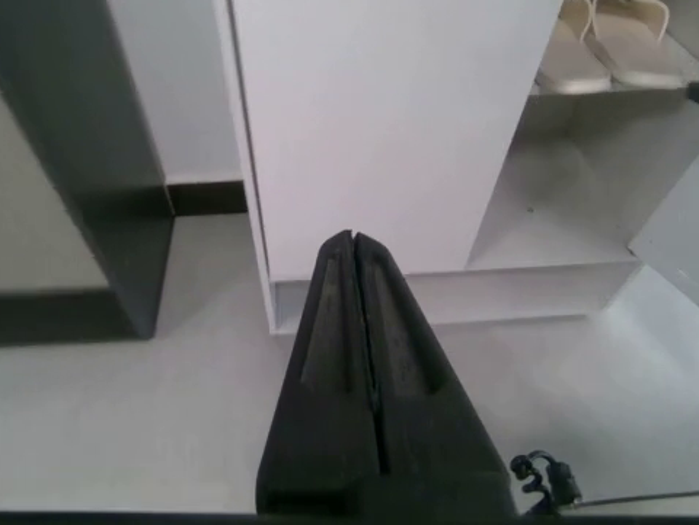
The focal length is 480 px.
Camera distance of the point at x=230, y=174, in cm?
approximately 82.6 cm

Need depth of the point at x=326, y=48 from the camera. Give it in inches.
approximately 15.1 in

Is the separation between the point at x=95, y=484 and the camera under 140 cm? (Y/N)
Y

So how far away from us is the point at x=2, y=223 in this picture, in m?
approximately 0.487 m

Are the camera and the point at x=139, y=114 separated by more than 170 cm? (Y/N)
N

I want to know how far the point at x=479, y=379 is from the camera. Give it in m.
approximately 0.711 m

